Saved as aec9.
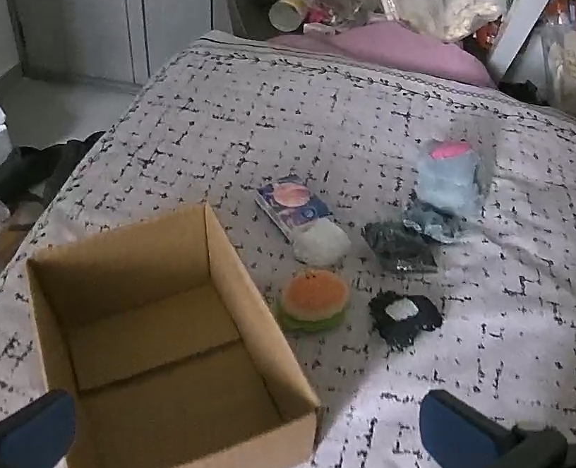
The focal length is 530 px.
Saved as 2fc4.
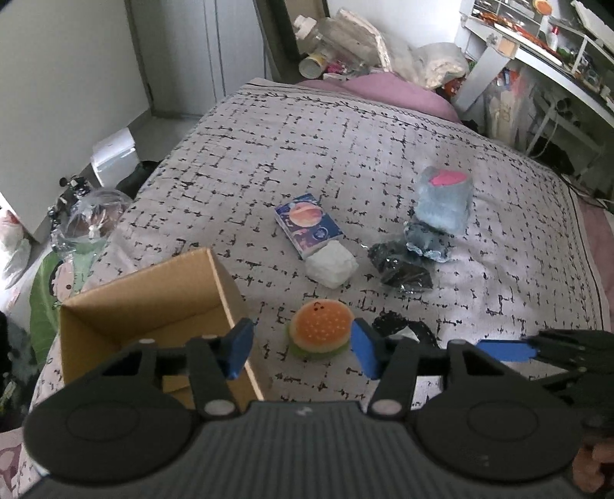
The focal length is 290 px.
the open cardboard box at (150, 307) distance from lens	22.9 centimetres.
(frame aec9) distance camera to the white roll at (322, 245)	49.0 centimetres.
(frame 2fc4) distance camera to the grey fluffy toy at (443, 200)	29.0 centimetres.
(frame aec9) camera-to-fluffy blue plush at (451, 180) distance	51.8 centimetres.
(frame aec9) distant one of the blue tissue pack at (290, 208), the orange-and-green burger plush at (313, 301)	The blue tissue pack.
